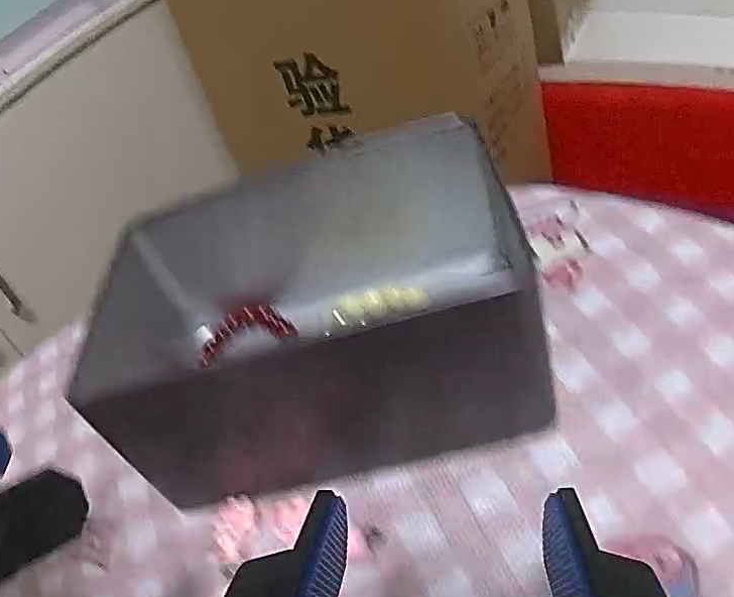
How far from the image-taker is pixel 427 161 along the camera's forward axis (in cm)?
23.0

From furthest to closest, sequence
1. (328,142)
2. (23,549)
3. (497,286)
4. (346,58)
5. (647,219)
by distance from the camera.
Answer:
(328,142) → (346,58) → (647,219) → (497,286) → (23,549)

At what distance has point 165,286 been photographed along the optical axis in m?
0.26

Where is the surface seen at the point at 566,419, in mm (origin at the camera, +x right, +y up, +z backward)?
(65, -39, -195)

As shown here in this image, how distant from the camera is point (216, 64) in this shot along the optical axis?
913 mm

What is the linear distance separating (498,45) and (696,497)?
812 millimetres

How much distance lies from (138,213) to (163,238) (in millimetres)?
732

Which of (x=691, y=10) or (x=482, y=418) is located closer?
(x=482, y=418)

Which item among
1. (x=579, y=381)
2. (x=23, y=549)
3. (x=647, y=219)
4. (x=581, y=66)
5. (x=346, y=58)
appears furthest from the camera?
(x=581, y=66)

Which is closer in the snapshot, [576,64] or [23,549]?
[23,549]

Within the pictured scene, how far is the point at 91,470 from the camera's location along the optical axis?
9.68 inches

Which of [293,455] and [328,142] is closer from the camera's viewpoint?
[293,455]

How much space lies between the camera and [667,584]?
0.14 metres

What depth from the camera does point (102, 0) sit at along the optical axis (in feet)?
2.91

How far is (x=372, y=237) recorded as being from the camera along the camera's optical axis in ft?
0.83

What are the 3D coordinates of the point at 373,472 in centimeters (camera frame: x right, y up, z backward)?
(0.2, -5.7, -20.1)

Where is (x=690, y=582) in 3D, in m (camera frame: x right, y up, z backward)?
(0.088, -0.078, -0.142)

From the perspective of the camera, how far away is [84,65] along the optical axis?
2.571 feet

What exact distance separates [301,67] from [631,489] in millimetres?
803

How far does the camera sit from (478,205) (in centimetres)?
24.3

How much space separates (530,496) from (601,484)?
0.02m

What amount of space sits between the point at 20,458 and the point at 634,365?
0.28 meters

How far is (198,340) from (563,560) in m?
0.21
